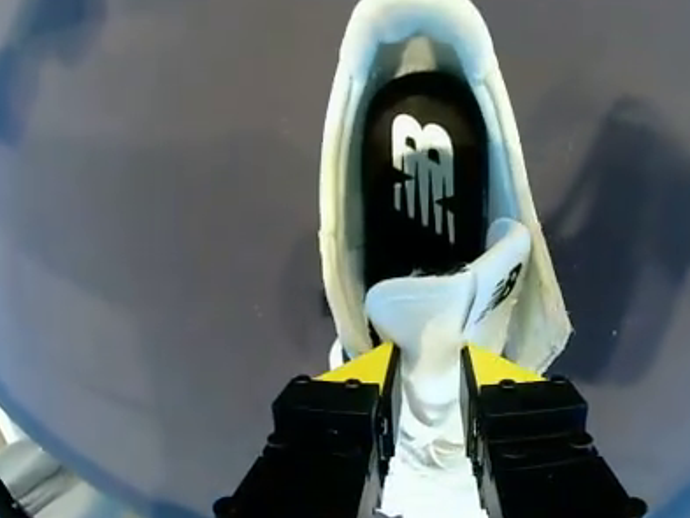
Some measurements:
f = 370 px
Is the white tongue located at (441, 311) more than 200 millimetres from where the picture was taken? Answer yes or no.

no

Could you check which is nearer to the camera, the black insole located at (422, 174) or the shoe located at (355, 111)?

the shoe

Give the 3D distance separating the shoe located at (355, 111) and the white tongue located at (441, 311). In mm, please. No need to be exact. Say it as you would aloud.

seventy-four millimetres

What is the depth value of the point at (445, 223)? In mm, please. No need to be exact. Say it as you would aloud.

one hundred sixty-six millimetres

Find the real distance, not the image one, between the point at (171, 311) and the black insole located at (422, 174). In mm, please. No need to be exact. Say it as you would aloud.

one hundred ninety-seven millimetres

